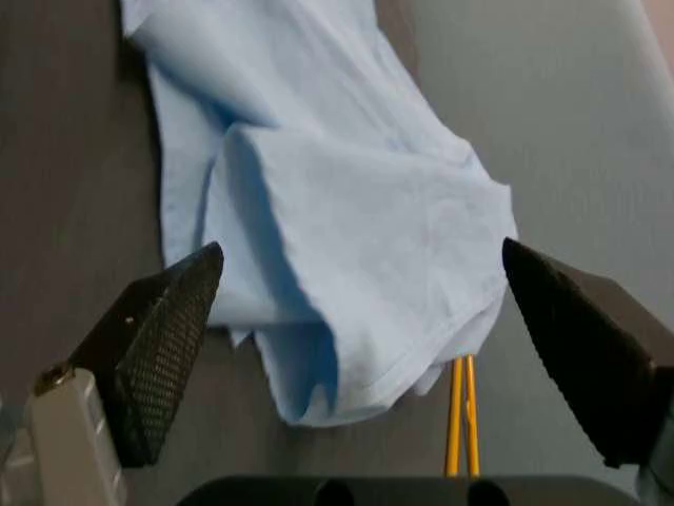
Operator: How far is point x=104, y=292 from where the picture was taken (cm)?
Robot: 17.1 cm.
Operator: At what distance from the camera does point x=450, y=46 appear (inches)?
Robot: 28.6 in.
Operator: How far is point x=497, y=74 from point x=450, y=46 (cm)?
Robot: 12.6 cm.
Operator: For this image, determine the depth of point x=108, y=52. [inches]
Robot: 7.5 in.
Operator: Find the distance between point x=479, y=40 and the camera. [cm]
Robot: 68.8 cm.
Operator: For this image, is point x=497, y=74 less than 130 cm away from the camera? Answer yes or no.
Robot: Yes.
